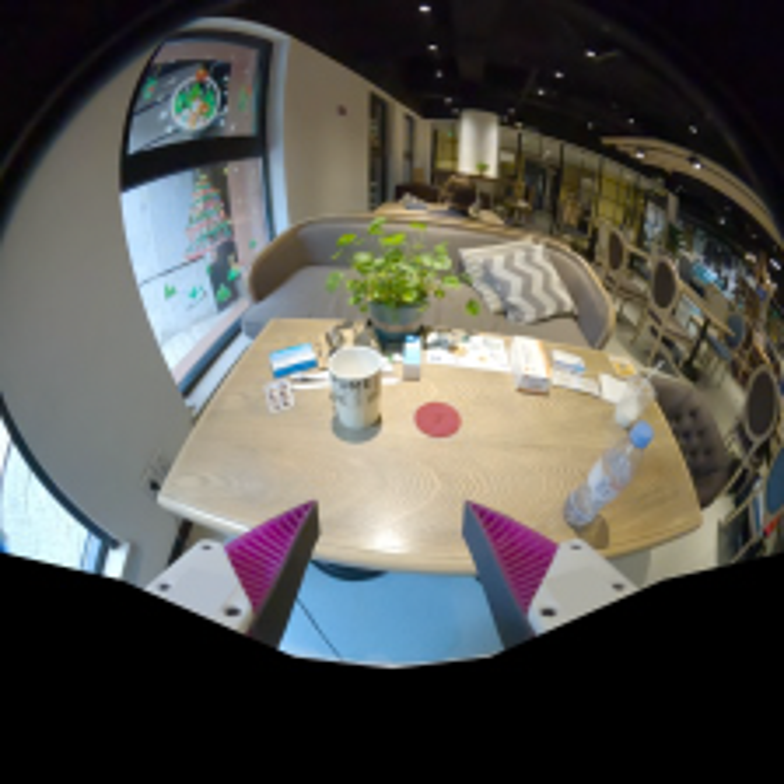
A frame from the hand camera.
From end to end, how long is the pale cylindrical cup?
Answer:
15.1cm
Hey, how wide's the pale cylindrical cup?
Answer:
8.1cm
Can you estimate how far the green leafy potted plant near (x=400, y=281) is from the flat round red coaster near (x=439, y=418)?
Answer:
30.3cm
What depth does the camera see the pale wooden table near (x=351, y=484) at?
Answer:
47.4cm
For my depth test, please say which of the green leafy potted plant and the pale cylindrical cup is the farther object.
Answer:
the green leafy potted plant
